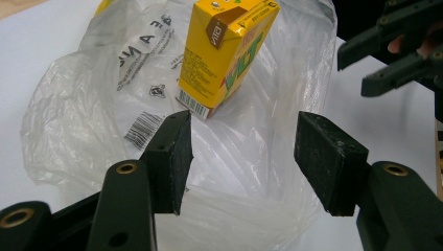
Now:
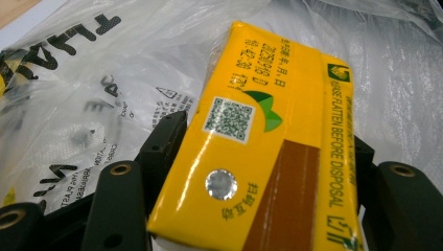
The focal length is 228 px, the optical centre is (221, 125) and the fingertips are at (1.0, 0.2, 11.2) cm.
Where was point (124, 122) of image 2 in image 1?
[172, 37]
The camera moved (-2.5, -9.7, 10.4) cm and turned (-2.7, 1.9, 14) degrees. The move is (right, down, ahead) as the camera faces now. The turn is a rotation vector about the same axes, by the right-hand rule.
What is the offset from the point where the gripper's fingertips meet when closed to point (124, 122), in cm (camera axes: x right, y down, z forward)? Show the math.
Match in image 1: (172, 37)
Lens distortion: small
Without the rotation = (172, 37) rotated by (2.7, -1.9, -14) degrees = (141, 40)
Shift in y = 40 - 122 = -82 px
Pixels from centre = 40 - 125 = -85 px
Depth = (focal length * move down - pixels from centre * move ahead) / shift = (228 * (-9.7) - (-85) * 10.4) / (-82) = (-2211.6 - (-884)) / (-82) = -1327.6 / (-82) = 16.2 cm
Right of the camera = (x - centre x) * depth / focal length = (124 - 221) * 16.2 / 228 = -6.9 cm
Down from the camera = (y - centre y) * depth / focal length = (122 - 125) * 16.2 / 228 = -0.2 cm
From the fingertips = (right, down, depth) - fingertips = (-6.9, -0.2, 16.2) - (1.0, 0.2, 11.2) = (-7.9, -0.4, 5.0) cm
Between the fingers? no
